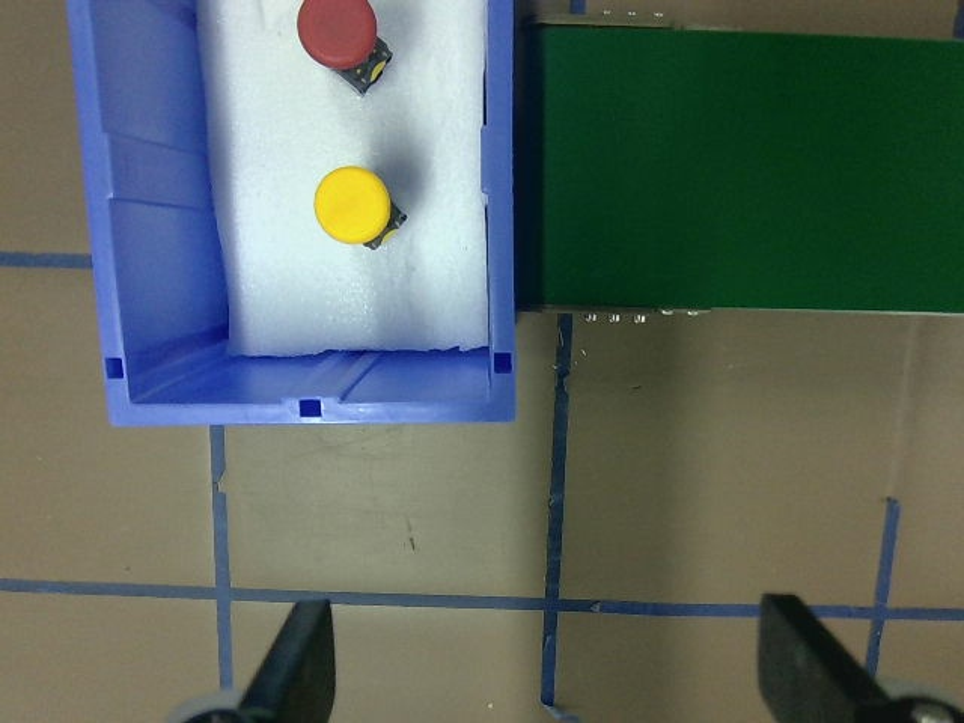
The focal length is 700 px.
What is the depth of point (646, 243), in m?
0.395
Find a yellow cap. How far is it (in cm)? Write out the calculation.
Position in the image: (353, 202)
Endpoints: (353, 167), (353, 243)
Size in pixels = 243 - 167 = 76 px
True size ≈ 3.8 cm
Depth = focal length × true size / size in pixels = 700 × 3.8 / 76 = 35.0 cm
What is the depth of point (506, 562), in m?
0.507
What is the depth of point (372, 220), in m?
0.356
